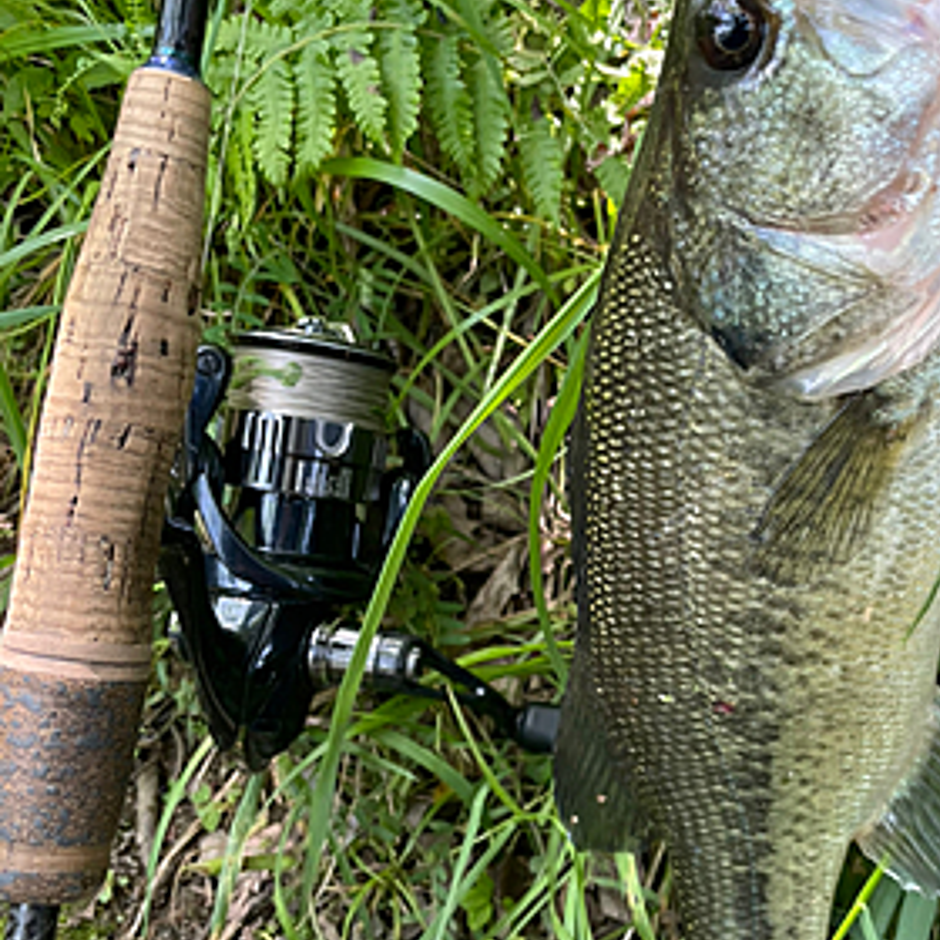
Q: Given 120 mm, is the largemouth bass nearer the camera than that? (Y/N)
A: N.
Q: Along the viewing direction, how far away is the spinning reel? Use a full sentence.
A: Measured from the camera, the spinning reel is 369 mm away.
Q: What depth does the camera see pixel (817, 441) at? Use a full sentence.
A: The estimated depth of pixel (817, 441) from the camera is 296 mm.
